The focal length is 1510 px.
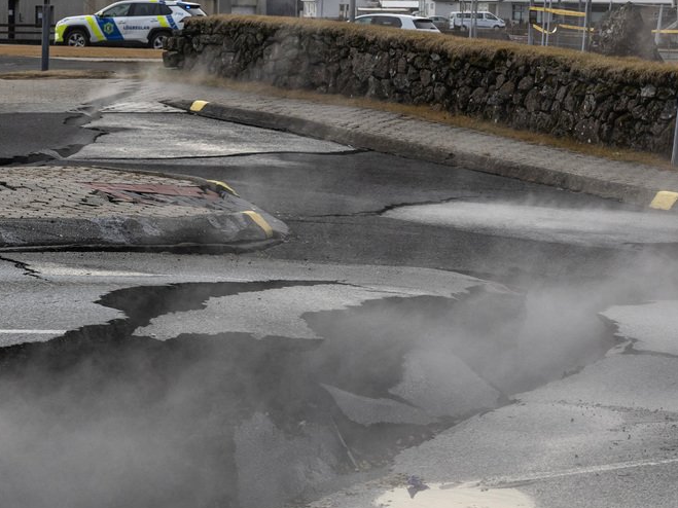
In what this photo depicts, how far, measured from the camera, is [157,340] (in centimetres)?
737

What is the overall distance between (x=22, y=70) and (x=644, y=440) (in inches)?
1032

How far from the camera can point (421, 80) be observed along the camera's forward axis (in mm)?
21418

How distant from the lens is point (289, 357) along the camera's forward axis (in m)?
7.26

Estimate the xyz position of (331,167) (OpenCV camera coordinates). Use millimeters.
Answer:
(-82, -947, 16575)

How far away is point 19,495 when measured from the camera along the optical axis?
525 cm

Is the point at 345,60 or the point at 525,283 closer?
the point at 525,283

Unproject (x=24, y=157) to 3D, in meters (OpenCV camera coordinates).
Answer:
(-3.23, -0.99, 15.38)

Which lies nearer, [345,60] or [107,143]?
[107,143]

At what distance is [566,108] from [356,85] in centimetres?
434

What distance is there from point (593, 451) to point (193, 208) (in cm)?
582

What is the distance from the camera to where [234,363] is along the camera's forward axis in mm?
7067

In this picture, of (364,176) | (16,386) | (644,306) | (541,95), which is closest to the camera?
(16,386)

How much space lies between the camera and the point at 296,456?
6.05 m

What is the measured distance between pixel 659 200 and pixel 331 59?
909 cm

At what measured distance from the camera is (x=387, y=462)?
6104mm

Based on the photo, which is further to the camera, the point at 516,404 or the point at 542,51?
the point at 542,51

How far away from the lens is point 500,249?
11.4m

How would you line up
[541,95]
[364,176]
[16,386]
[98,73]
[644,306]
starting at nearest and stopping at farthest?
[16,386], [644,306], [364,176], [541,95], [98,73]

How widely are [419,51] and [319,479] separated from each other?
1597 cm

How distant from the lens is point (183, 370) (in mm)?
6897

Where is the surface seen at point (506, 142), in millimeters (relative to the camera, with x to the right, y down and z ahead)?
(2017, -1348, 18612)

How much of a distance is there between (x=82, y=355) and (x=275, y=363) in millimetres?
908
